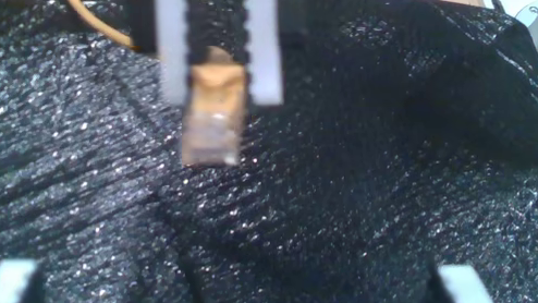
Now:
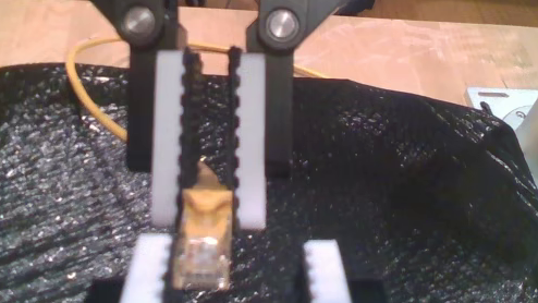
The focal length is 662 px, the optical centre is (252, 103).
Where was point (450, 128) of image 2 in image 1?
[460, 31]
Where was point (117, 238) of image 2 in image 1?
[117, 170]
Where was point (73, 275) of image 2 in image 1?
[76, 210]
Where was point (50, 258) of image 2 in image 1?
[51, 195]
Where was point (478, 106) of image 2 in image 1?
[490, 4]
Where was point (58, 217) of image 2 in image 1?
[55, 153]
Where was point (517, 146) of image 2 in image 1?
[531, 45]
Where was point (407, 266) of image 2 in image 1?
[418, 180]
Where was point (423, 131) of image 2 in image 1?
[431, 36]
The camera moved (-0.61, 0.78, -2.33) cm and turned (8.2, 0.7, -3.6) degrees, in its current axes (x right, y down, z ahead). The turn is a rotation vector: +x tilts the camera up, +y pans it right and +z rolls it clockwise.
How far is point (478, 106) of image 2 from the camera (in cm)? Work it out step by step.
Same point in image 1: (490, 4)
Lens distortion: small
With the camera's turn undone = (490, 4) rotated by (-8.2, -0.7, 3.6) degrees = (481, 114)
Parallax in y = 114 − 106 = 8 px, too small to triangulate
Depth ≈ 63.3 cm
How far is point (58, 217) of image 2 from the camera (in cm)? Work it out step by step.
Same point in image 1: (55, 153)
Lens distortion: small
With the camera's turn undone = (55, 153) rotated by (-8.2, -0.7, 3.6) degrees = (36, 237)
Parallax in x = 36 − 58 = -22 px
Pixels from centre = 36 − 252 = -216 px
Depth = (focal length × move right − pixels from centre × move ahead) / parallax = (662 × (-0.61) − (-216) × (-2.33)) / (-22) = (-403.82 − 503.28) / (-22) = -907.1 / (-22) = 41.2 cm
